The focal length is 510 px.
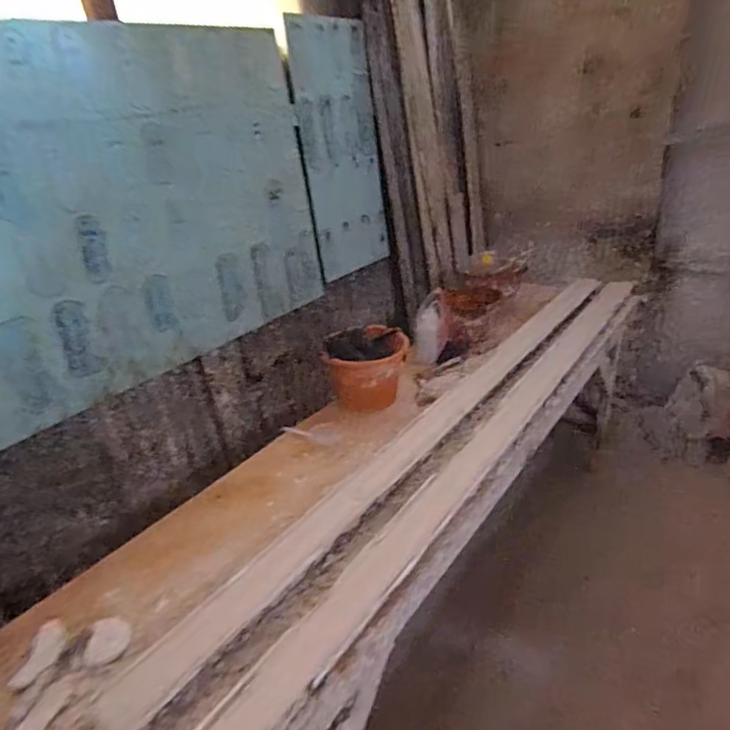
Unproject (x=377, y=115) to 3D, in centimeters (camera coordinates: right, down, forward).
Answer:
(5.1, -104.9, 214.4)

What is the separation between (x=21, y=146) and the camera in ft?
3.877

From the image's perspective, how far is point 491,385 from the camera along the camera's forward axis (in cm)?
159.6

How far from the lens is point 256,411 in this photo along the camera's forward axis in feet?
6.622

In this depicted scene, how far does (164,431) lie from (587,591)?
5.338ft

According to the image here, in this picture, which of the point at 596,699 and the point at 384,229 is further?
the point at 384,229

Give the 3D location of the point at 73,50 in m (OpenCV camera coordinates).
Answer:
(-0.706, -0.761, 1.233)

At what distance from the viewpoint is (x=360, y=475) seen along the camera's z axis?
1.255 m

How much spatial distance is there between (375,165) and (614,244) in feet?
3.896

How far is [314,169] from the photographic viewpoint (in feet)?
6.323

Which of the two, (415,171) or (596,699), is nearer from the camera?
(596,699)

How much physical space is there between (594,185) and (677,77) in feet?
1.646

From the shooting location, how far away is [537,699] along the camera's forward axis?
169.4 centimetres

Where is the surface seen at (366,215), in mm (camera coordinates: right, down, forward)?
(8, -647, 2209)

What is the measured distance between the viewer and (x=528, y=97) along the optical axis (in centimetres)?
237.0

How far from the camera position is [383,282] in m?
2.417

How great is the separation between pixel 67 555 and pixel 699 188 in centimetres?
271.5

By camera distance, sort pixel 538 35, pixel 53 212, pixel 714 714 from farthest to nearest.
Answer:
1. pixel 538 35
2. pixel 714 714
3. pixel 53 212

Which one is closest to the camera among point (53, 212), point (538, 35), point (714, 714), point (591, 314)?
point (53, 212)

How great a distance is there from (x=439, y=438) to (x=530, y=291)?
1.188 meters

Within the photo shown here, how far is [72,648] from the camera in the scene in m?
0.922

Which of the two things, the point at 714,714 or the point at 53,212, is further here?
the point at 714,714

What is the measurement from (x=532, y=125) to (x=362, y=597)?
7.562 feet
